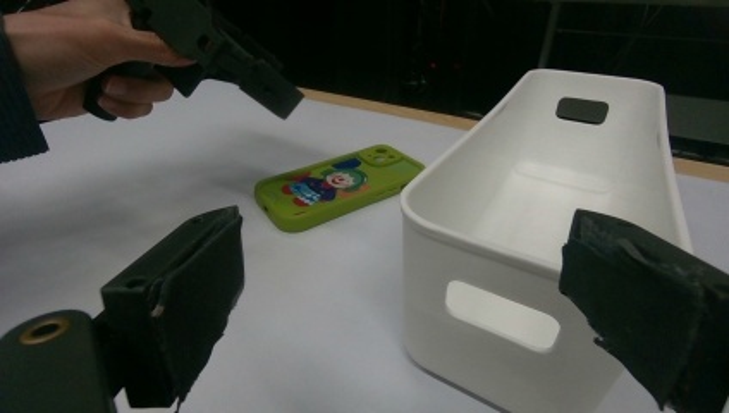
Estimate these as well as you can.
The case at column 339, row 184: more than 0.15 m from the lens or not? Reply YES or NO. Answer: YES
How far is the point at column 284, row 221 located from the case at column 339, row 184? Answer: 0.065 m
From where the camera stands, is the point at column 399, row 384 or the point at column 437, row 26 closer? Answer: The point at column 399, row 384
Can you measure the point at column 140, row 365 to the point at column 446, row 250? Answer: 0.099 m
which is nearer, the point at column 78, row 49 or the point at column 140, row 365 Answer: The point at column 140, row 365
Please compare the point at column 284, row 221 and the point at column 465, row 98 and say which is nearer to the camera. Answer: The point at column 284, row 221
